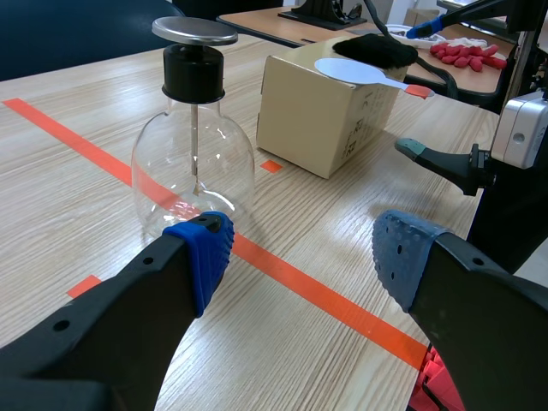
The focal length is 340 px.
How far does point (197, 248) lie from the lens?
0.107 meters

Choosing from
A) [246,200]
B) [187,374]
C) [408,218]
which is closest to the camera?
[408,218]

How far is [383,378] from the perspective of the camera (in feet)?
0.684

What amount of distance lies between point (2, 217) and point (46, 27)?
41.2 cm

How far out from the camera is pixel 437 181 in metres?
0.389

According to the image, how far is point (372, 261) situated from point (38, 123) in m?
0.393

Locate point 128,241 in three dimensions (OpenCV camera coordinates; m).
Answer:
(-0.119, 0.023, 0.268)

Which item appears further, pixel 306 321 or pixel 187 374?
pixel 306 321

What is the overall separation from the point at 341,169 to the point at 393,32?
704 millimetres

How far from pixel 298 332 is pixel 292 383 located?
0.034 meters

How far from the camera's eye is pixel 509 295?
0.245 feet

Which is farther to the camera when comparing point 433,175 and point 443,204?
point 433,175

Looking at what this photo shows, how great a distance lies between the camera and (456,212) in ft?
1.139

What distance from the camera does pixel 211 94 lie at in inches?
8.34

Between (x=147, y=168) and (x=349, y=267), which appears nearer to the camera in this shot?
(x=147, y=168)

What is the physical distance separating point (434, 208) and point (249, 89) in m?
0.332

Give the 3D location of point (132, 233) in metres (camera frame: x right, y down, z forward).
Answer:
(-0.118, 0.017, 0.275)

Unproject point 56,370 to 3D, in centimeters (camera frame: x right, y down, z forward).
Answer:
(-4.0, 2.9, 6.0)

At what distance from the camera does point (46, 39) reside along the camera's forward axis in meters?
0.518

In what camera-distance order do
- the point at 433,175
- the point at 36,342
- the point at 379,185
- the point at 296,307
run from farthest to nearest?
1. the point at 433,175
2. the point at 379,185
3. the point at 296,307
4. the point at 36,342

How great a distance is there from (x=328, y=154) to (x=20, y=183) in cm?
29.0

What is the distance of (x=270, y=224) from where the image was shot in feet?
0.989

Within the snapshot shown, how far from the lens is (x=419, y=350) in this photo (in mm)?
226
